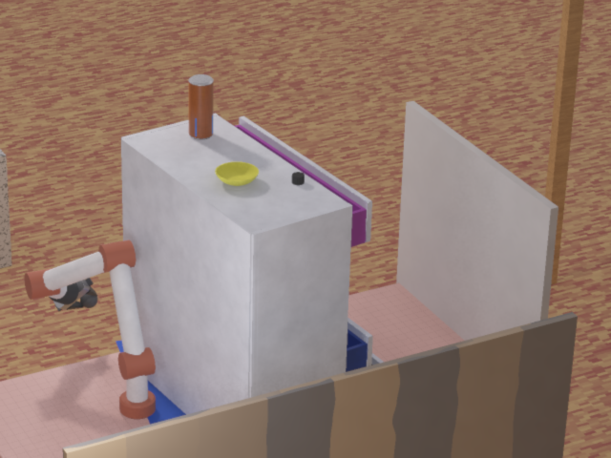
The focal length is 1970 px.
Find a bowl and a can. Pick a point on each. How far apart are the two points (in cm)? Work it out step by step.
Bowl: at (237, 173), depth ≈ 409.7 cm
Can: at (200, 107), depth ≈ 420.6 cm
Offset in the image plane ≈ 16.5 cm
Depth offset = 420.6 - 409.7 = 10.9 cm
Straight-line distance = √(offset in the image plane² + depth offset²) = √(16.5² + 10.9²) = 19.8 cm
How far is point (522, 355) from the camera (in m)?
4.17
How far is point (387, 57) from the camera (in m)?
7.90
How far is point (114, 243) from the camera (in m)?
4.25
